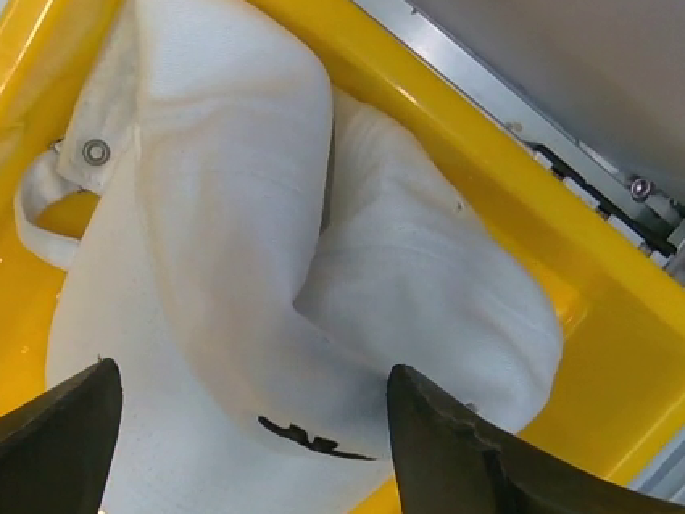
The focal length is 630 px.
Turning the picture 90 degrees anticlockwise into portrait, which half would hold the white hat at (231, 318), the top or bottom? Format: JSON -> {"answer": "bottom"}
To move the white hat at (231, 318) away from the middle of the image, do I slide it right or left? Format: JSON -> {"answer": "left"}
